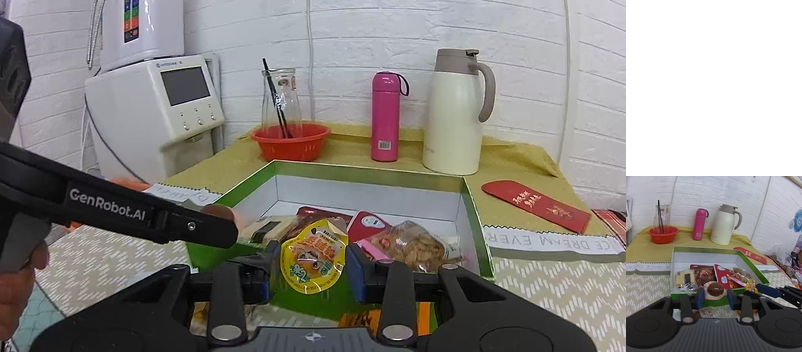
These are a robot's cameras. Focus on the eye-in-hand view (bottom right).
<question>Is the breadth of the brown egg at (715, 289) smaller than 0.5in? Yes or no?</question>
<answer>no</answer>
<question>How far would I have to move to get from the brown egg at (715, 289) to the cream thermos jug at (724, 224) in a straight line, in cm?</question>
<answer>approximately 51.3cm</answer>
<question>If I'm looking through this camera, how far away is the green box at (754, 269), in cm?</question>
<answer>approximately 35.2cm</answer>
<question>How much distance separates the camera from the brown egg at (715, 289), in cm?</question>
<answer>approximately 14.4cm</answer>
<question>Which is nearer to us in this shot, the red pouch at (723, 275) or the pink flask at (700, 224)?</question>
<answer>the red pouch</answer>
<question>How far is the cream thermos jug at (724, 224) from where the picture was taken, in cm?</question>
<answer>approximately 57.2cm</answer>
